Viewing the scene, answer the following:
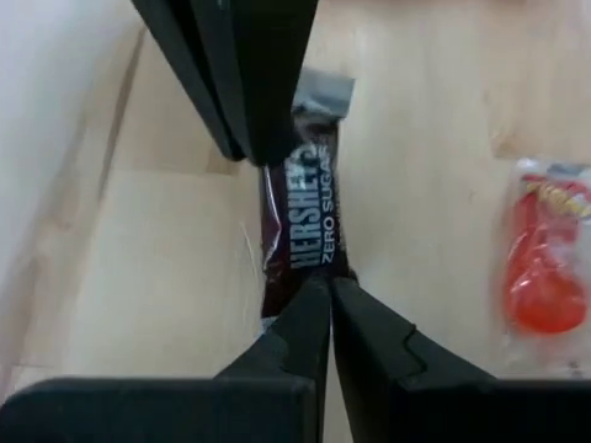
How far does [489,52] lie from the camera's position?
15.6 cm

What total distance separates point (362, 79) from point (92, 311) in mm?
121

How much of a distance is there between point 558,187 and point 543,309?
0.125 feet

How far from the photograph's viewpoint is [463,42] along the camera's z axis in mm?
157

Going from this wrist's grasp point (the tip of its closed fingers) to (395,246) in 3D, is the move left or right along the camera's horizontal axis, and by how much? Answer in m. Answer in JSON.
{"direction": "right", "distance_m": 0.022}

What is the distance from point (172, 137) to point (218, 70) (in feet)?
0.18

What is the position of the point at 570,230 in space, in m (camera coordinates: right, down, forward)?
(0.081, 0.003, 0.118)

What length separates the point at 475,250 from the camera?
0.411 ft

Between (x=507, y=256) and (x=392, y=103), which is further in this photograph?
(x=392, y=103)

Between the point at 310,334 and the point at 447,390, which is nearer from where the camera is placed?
the point at 447,390

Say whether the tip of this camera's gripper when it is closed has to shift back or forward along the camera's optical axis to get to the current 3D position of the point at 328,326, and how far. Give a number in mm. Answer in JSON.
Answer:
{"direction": "back", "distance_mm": 32}

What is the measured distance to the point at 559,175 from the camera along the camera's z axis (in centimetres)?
13.0

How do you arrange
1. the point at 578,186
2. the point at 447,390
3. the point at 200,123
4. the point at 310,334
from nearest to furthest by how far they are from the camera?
the point at 447,390 < the point at 310,334 < the point at 578,186 < the point at 200,123

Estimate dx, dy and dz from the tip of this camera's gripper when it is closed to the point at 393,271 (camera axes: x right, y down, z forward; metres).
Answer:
(0.020, -0.005, 0.013)

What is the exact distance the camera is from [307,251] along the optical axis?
106 mm

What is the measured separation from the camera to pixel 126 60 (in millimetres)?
151

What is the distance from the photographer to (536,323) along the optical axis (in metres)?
0.11

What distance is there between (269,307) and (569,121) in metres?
0.13

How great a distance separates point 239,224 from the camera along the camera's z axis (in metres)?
0.13

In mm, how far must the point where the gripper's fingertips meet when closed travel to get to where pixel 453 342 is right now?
39

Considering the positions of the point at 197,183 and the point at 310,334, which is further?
the point at 197,183

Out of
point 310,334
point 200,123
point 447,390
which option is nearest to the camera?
point 447,390

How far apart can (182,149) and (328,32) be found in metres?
0.07

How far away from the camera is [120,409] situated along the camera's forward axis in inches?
1.38

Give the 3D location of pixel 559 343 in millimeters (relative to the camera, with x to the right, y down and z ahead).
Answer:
(76, 36, 114)

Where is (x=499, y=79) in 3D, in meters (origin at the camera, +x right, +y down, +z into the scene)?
(0.077, -0.054, 0.151)
